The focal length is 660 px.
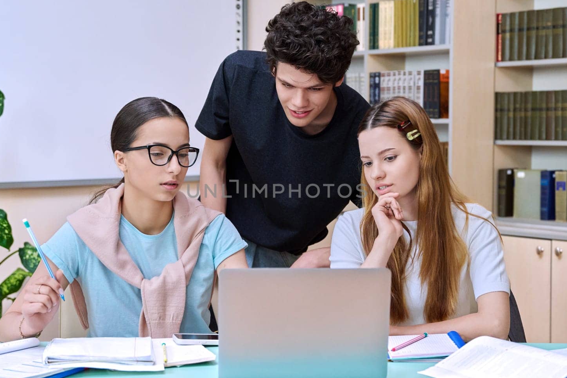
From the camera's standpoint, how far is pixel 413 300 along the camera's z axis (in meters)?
1.66

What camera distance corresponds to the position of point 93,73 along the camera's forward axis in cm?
305

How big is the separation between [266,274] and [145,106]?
74 centimetres

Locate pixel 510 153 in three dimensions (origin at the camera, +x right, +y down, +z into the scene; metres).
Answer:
(1.20, -0.19, 3.52)

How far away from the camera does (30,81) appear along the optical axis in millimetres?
2837

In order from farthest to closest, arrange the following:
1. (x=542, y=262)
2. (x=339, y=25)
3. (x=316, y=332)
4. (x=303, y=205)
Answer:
1. (x=542, y=262)
2. (x=303, y=205)
3. (x=339, y=25)
4. (x=316, y=332)

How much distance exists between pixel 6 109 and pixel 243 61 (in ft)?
4.31

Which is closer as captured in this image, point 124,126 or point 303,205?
point 124,126

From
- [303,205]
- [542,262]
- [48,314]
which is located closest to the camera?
[48,314]

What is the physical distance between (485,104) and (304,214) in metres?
1.74

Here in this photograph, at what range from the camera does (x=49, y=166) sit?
292 cm

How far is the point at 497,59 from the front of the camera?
3400 millimetres

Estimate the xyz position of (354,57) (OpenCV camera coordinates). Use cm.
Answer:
(42, -78, 390)

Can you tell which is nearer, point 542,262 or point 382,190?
point 382,190

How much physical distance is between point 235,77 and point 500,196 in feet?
6.49

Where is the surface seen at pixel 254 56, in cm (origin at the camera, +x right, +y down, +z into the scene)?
(-9, -40, 200)

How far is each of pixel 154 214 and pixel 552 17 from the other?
7.83 ft

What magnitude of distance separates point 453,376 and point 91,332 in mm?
908

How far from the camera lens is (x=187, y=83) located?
3432 millimetres

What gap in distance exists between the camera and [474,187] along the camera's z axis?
3.37m

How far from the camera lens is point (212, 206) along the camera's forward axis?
203 centimetres

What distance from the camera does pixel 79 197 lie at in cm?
307
